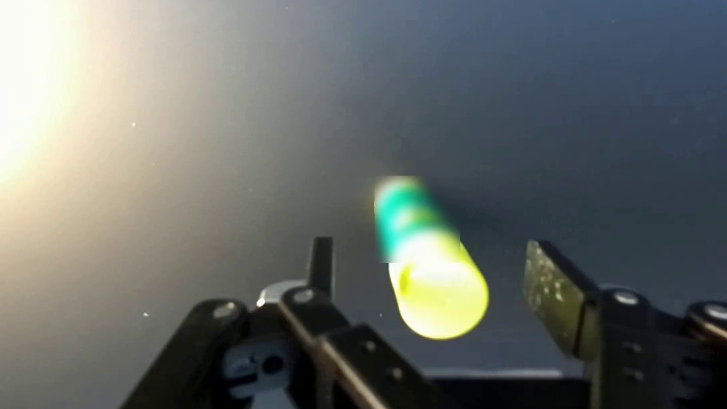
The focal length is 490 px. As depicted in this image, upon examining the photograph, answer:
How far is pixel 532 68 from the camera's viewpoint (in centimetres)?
26.2

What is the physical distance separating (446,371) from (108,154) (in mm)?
239

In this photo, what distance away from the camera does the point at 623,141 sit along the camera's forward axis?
0.275 meters

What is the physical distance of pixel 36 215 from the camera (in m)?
0.274

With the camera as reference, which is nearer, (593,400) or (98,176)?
(593,400)

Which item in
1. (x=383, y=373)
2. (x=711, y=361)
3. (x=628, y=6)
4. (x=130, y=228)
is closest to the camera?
(x=383, y=373)

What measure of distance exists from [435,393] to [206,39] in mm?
226

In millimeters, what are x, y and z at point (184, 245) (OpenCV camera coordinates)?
(-104, 24, 283)

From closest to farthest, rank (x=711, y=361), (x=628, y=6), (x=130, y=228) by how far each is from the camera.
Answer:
(x=711, y=361)
(x=628, y=6)
(x=130, y=228)

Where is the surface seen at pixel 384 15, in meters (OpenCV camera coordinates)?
(0.011, -0.096, 0.252)

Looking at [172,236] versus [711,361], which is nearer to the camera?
[711,361]

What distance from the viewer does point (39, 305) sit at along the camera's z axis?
0.290 meters

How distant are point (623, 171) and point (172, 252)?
260 mm

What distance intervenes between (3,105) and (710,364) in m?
0.318

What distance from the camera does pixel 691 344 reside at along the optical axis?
11.5cm

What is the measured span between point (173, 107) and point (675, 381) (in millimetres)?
244

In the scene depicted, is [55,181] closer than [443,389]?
No

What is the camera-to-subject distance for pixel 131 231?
279 millimetres

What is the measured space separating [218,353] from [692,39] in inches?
11.04

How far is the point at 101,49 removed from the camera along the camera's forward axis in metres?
0.250

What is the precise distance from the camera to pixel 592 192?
282 mm

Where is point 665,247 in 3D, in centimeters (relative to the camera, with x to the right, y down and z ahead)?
(17.5, 2.5, 29.3)

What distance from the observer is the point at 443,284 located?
0.191 metres
